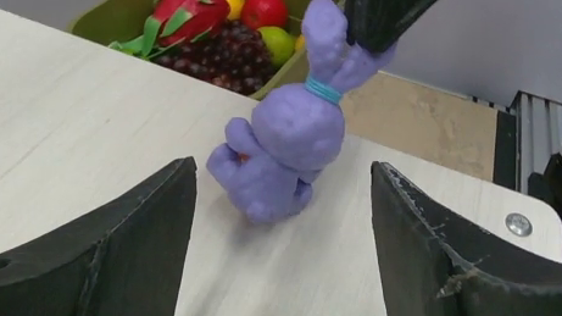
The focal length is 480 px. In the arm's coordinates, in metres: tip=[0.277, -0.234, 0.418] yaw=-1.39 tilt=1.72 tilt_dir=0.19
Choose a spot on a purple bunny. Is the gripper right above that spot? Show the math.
Purple bunny: pixel (271, 158)
Going straight down, the gripper lands at: (274, 270)
Error right in the image: about -0.004 m
Error up in the image: about 0.023 m
Image right, in the arm's axes = (cos(yaw), sin(yaw)) = (cos(-1.39), sin(-1.39)) = (0.180, -0.984)
Image up, in the arm's axes = (-sin(yaw), cos(yaw)) = (0.984, 0.180)
Move = error right * image right + error up * image up = -0.004 * (0.180, -0.984) + 0.023 * (0.984, 0.180) = (0.022, 0.008) m
Goal = tip + move = (0.277, -0.234) + (0.022, 0.008) = (0.299, -0.226) m
Distance to move = sqrt(0.022^2 + 0.008^2) = 0.023 m
Lined up (within 0.02 m)? 0.023 >= 0.02, so no
